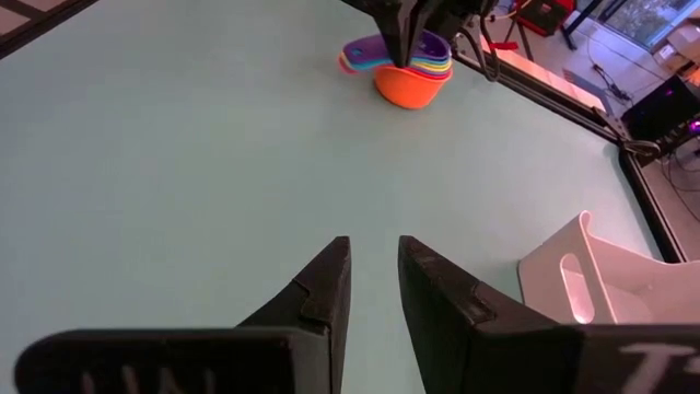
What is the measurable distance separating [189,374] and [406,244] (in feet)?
0.24

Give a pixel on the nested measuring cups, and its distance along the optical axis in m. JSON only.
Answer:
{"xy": [409, 90], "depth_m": 0.410}

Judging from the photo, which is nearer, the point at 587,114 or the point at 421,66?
the point at 421,66

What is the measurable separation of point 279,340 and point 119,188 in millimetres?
267

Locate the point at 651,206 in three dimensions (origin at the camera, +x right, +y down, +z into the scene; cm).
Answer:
(44.1, 1.5, 51.4)

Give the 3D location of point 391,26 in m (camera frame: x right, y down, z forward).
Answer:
(0.041, -0.160, 0.337)

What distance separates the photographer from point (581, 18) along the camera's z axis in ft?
11.82

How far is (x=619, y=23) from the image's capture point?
3794mm

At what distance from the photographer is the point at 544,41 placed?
3459mm

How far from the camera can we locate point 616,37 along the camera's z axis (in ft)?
12.71

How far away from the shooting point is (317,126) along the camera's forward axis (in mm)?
363

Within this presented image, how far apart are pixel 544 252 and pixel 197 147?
323 mm

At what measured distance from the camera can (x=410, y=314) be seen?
3.64 inches

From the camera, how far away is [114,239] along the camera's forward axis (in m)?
0.23

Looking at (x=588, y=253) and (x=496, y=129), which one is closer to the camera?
(x=588, y=253)

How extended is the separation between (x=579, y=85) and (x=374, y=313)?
368.5 cm

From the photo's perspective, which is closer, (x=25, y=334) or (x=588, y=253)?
(x=25, y=334)

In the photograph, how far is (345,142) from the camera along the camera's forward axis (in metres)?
0.36
